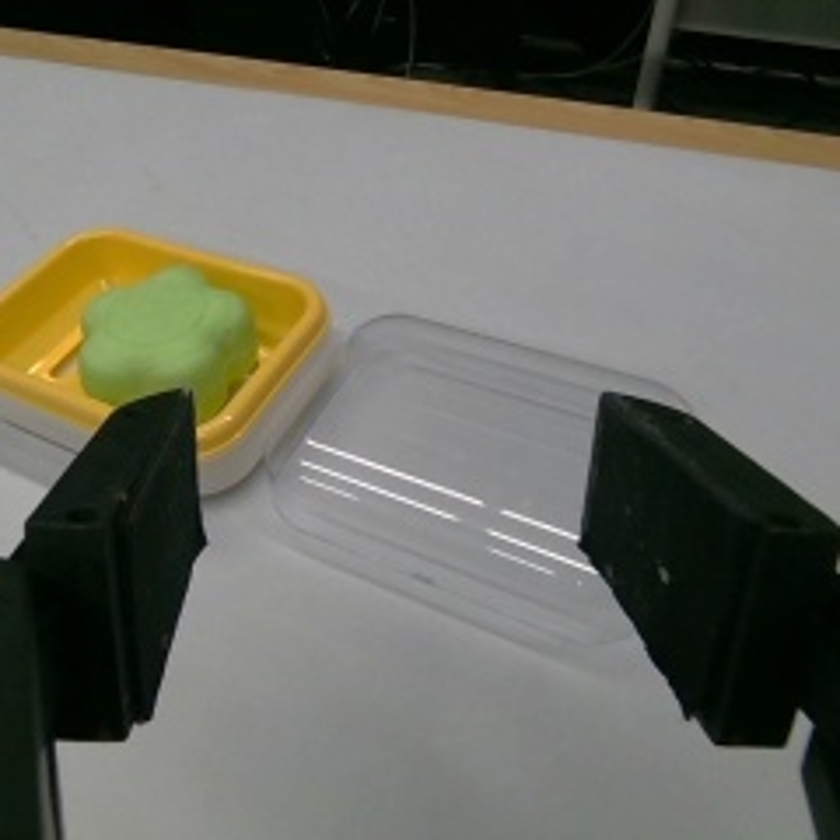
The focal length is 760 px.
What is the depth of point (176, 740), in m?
0.214
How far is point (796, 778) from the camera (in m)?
0.192
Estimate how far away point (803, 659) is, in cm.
7.3
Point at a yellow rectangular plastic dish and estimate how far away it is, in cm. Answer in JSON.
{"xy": [15, 341], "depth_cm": 30.7}
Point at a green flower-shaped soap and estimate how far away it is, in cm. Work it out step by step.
Pixel: (166, 327)
Opposite edges: (87, 323), (252, 355)
Apparent size = √((252 − 87)² + (355 − 323)²) = 168 px
Physical size ≈ 6.0 cm
Depth = focal length × physical size / apparent size = 760 × 6.0 / 168 = 27.1 cm
